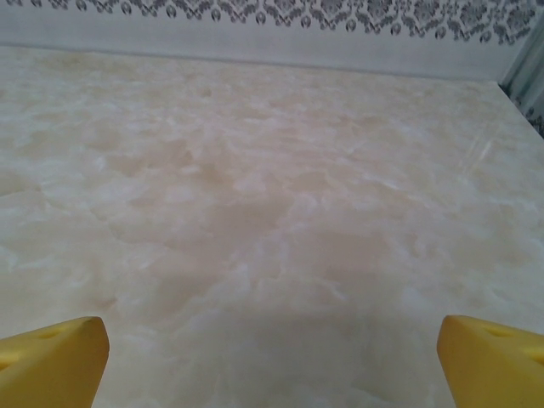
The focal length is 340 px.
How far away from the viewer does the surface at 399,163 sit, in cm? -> The surface at 399,163 sits about 32 cm away.
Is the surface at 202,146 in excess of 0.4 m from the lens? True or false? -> False
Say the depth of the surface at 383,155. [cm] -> That's 32 cm.
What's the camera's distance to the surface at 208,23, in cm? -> Estimated at 45 cm.
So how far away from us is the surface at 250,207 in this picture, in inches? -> 10 in from the camera.
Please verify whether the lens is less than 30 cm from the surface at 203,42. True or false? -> False
